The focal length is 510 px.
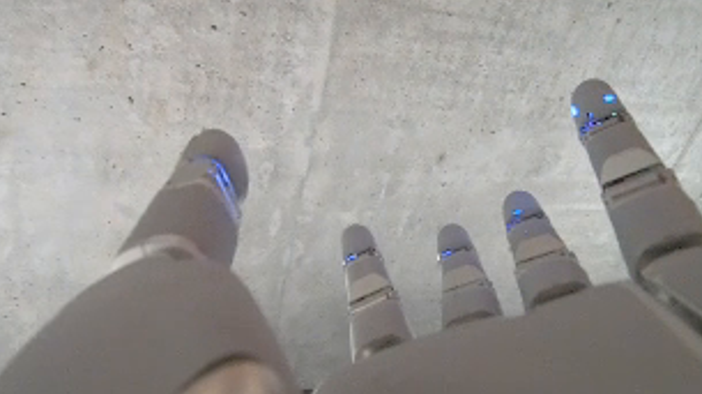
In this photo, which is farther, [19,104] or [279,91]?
[279,91]

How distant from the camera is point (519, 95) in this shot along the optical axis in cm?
121.3

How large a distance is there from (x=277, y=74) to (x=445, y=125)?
0.423 meters

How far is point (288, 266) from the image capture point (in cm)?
123.2

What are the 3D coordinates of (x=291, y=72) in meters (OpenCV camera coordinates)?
(-0.115, -0.220, 0.970)

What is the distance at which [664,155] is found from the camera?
60.69 inches

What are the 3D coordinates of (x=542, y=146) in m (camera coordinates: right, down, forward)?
(0.490, -0.121, 1.329)

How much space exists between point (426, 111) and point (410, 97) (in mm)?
57

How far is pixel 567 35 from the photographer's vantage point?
46.21 inches

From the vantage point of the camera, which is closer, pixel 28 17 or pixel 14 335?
pixel 28 17

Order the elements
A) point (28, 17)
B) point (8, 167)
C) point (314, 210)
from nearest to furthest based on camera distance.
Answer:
point (28, 17), point (8, 167), point (314, 210)

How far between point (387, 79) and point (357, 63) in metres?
0.079

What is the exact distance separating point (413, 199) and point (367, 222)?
0.126 meters

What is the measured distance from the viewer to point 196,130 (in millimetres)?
961

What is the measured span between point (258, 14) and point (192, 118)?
0.216 metres

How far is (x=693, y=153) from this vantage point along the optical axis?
158.8 centimetres

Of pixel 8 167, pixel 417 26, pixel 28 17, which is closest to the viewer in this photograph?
pixel 28 17

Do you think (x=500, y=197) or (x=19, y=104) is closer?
(x=19, y=104)

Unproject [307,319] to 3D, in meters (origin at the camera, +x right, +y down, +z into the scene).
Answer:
(-0.118, 0.297, 1.355)

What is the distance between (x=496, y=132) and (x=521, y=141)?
0.294 ft

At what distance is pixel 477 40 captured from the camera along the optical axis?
1.092 m

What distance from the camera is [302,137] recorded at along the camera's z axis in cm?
105.2

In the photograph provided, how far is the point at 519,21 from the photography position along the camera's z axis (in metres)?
1.106
